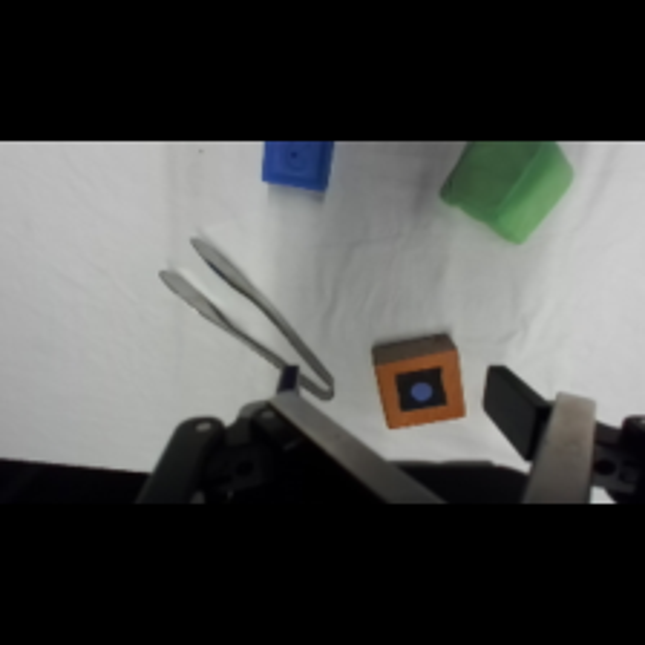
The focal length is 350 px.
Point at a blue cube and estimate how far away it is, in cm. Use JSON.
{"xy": [298, 162], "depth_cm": 29.2}
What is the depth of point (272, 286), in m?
0.382
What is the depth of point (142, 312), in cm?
39.9
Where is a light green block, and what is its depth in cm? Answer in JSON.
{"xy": [508, 185], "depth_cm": 30.2}
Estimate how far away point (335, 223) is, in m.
0.356
